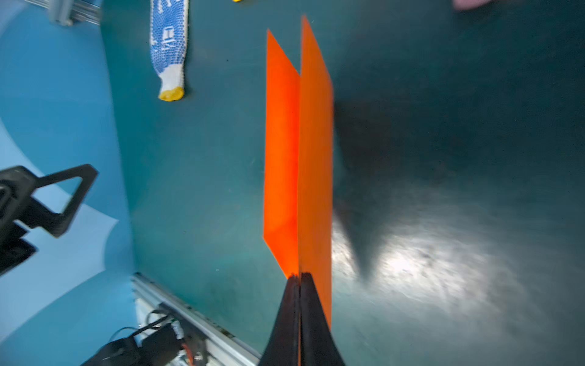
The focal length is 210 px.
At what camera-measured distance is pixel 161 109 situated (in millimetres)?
403

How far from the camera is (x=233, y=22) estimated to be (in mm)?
256

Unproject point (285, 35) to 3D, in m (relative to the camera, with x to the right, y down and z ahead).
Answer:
(-0.009, -0.131, 0.212)

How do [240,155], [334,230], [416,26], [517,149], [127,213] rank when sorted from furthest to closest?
1. [127,213]
2. [240,155]
3. [334,230]
4. [416,26]
5. [517,149]

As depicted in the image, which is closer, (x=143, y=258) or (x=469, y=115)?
(x=469, y=115)

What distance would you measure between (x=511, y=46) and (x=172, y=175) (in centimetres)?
46.8

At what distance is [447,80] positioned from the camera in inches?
5.44

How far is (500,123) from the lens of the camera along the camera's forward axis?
4.93 inches

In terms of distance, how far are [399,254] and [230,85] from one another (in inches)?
10.28

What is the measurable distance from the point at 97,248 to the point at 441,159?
31.90 inches

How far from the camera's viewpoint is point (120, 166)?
1.984ft

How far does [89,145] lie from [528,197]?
83.1cm

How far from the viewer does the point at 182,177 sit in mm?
378

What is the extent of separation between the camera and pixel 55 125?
522 millimetres

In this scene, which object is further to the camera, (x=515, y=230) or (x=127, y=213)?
(x=127, y=213)

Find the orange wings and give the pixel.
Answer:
(299, 142)

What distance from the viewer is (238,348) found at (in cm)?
32.7

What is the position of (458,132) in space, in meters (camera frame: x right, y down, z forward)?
(0.110, -0.024, 0.138)
